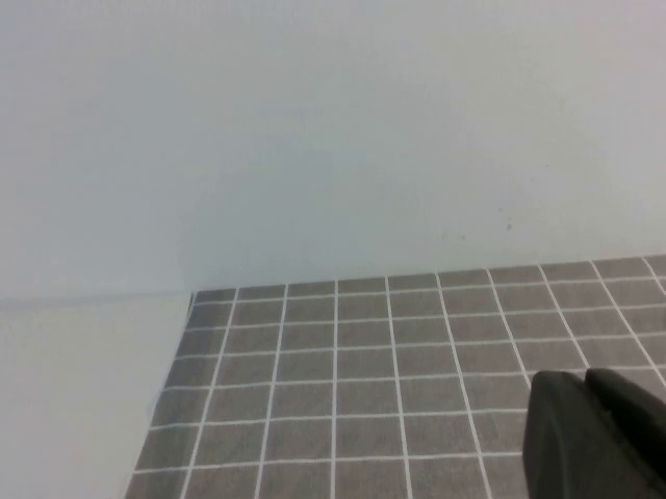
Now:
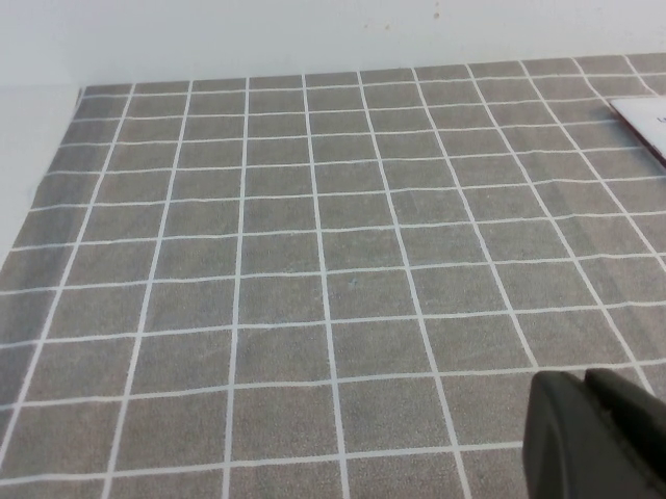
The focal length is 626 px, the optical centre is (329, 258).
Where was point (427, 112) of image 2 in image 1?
[503, 321]
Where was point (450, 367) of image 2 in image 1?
out of view
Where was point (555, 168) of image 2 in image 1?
hidden
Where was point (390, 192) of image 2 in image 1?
[472, 416]
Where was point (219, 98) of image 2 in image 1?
[311, 303]
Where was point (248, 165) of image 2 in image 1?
[339, 380]
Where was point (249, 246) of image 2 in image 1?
[342, 477]
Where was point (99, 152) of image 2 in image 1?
[208, 365]
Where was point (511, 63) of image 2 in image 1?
[582, 263]
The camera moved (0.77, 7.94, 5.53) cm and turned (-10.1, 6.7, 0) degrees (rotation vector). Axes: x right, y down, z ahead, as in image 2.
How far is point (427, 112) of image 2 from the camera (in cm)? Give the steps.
Match in image 1: (503, 321)
Lens distortion: small
Corrected for the turn = (503, 321) rotated by (10.1, -6.7, 0) degrees = (426, 210)
Parallax in y = 210 - 112 = 98 px
Pixels from centre = 210 - 258 = -48 px
Depth = (focal length * move down - pixels from centre * move ahead) / parallax = (626 * 7.94 - (-48) * 5.53) / 98 = (4970.44 - (-265.44)) / 98 = 5235.88 / 98 = 53.4 cm
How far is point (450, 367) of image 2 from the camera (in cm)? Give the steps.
Match in image 1: out of view, so can't triangulate
Depth by eye: about 31.8 cm
